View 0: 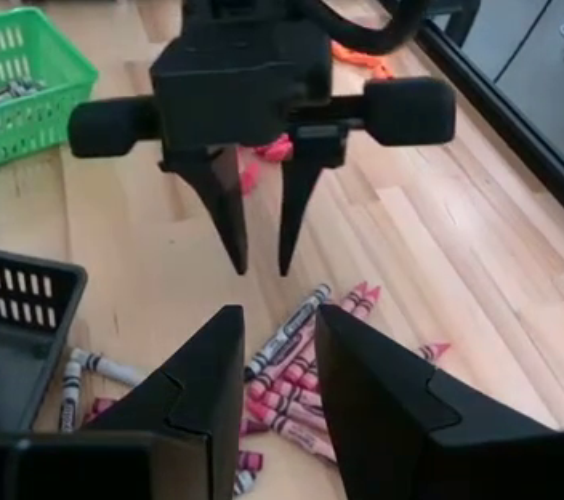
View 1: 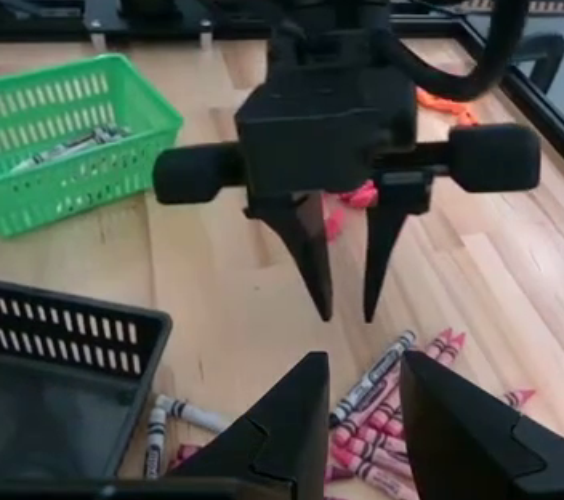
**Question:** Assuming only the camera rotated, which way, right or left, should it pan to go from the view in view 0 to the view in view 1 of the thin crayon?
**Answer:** Left

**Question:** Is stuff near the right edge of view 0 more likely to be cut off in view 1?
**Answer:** Yes

